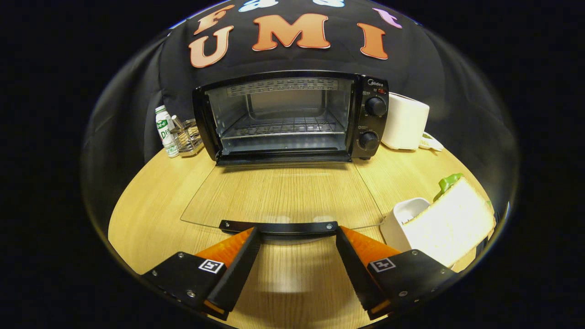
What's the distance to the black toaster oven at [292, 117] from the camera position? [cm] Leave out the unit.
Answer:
41.7
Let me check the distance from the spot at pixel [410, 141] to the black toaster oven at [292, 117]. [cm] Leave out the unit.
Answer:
34.8
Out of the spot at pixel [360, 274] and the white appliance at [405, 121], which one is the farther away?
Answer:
white appliance at [405, 121]
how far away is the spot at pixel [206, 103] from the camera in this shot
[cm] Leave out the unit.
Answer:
19.8
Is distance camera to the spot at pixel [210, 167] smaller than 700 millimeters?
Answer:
Yes
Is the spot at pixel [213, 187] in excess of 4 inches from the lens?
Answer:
Yes
